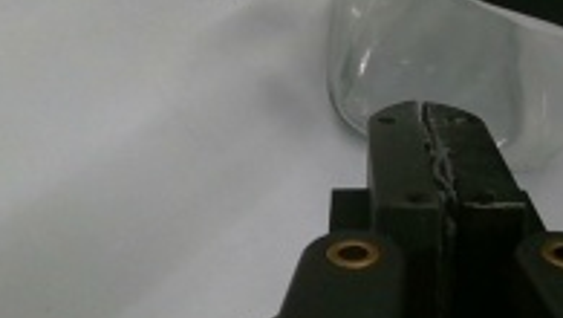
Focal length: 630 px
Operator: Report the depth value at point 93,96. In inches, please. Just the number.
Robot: 6.6
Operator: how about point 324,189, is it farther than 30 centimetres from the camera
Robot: no
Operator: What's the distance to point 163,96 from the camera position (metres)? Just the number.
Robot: 0.172
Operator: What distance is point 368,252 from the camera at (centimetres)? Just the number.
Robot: 7.5
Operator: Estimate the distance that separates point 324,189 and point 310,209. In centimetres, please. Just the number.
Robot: 0.7
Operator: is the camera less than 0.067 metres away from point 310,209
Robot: no
